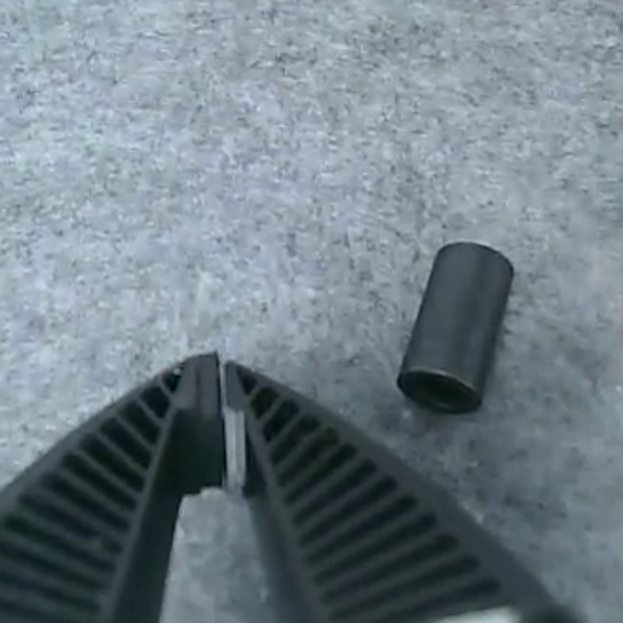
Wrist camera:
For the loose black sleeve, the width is 1.8 centimeters.
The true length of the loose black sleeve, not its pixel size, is 3.8 centimeters.
